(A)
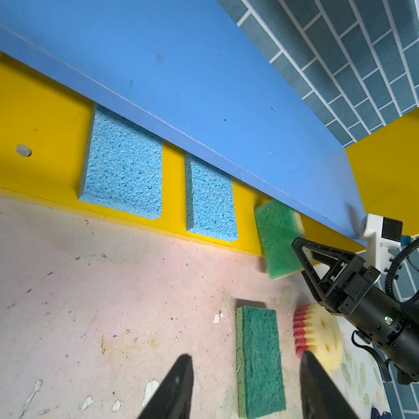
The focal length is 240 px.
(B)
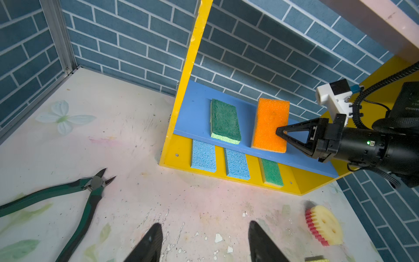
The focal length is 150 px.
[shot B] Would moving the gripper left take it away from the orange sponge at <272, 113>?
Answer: Yes
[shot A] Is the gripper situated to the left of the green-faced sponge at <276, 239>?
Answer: Yes
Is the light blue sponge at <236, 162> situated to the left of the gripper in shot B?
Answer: No
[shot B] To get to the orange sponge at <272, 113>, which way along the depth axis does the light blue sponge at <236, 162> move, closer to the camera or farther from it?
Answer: Closer
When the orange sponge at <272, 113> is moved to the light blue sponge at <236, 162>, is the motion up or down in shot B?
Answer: Down
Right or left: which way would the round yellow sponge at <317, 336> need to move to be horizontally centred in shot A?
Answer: Left
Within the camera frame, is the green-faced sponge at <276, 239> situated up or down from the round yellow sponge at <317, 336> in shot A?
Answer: Up
